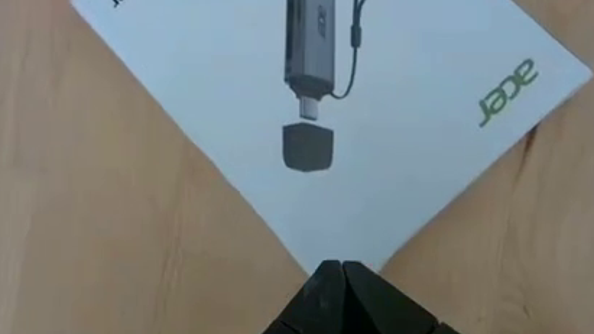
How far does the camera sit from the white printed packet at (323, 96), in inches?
5.1 in

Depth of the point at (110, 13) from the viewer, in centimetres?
14.5 cm

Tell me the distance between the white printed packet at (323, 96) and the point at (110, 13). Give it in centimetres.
7.2 cm

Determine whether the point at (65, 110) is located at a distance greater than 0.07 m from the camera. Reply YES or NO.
YES

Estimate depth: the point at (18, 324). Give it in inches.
5.6 in

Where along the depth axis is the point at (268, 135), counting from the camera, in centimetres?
13.1 cm

